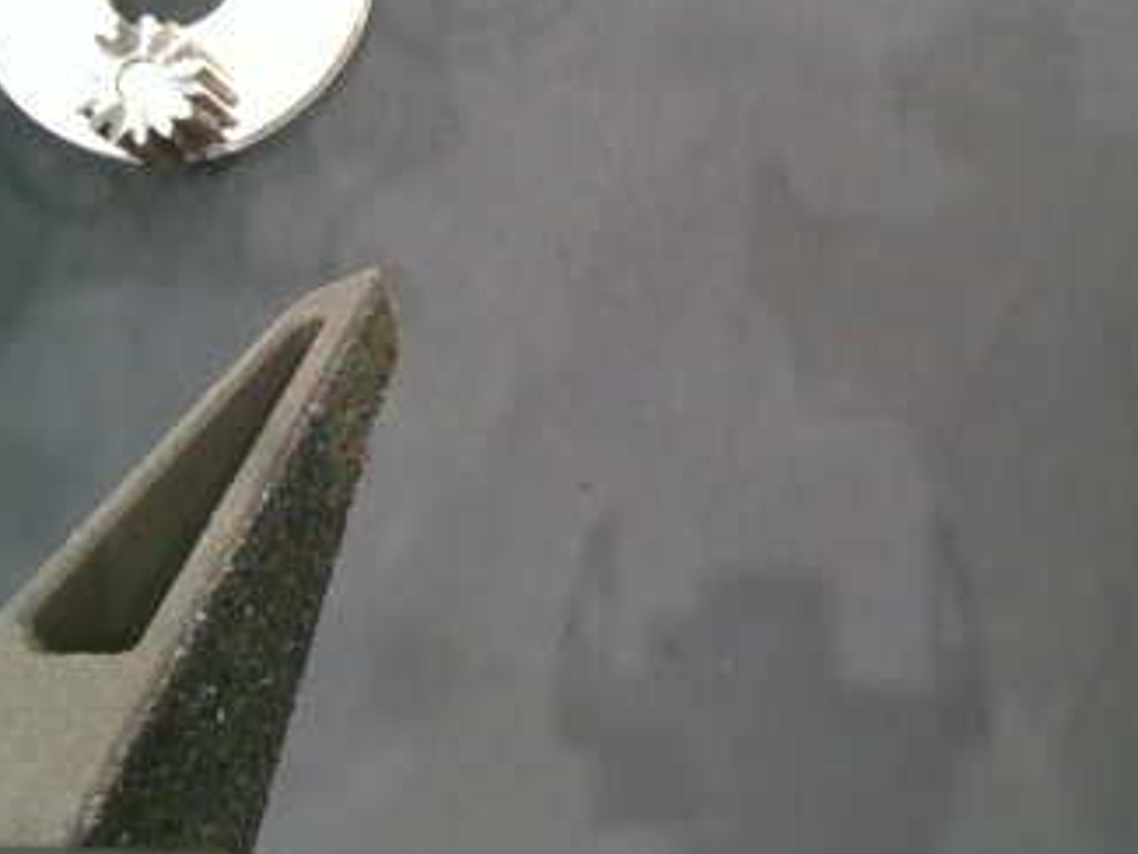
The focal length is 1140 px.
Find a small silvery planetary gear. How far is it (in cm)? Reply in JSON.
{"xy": [162, 96], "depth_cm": 35.5}
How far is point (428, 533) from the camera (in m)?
0.358
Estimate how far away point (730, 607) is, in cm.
35.3
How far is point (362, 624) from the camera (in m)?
0.355
